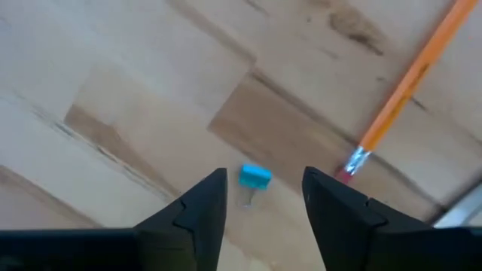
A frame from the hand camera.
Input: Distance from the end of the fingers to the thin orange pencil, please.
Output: 11.5 cm
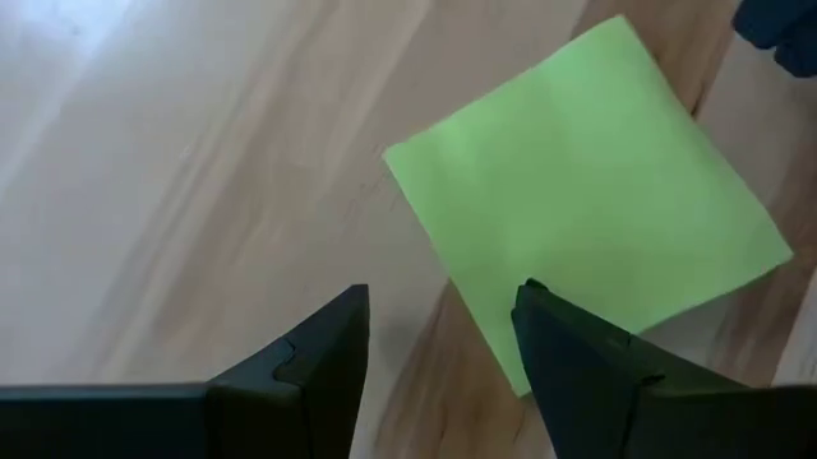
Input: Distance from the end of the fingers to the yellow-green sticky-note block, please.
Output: 4.5 cm
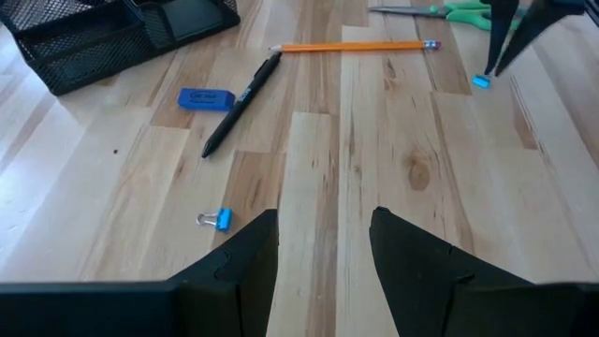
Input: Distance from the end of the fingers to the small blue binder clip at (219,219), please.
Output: 12.6 cm
